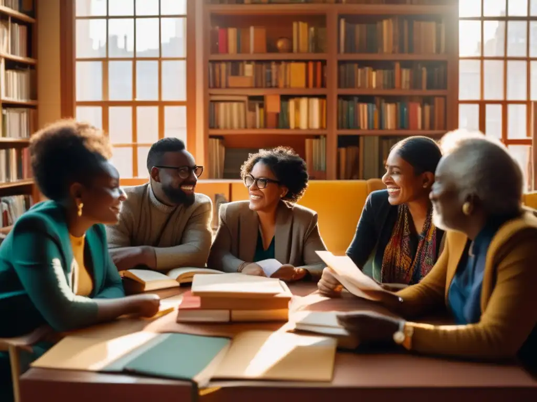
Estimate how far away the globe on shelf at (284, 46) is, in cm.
518.0
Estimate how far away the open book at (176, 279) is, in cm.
199.9
